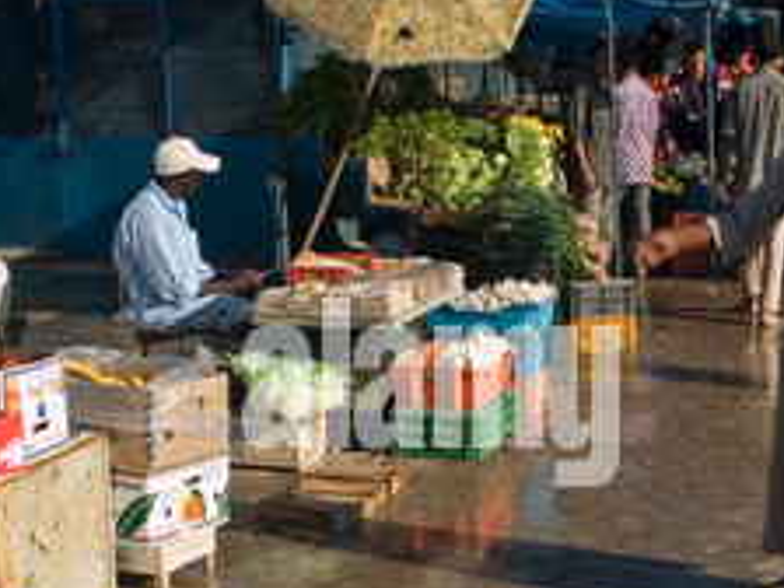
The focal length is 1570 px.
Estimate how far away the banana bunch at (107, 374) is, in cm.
684.0
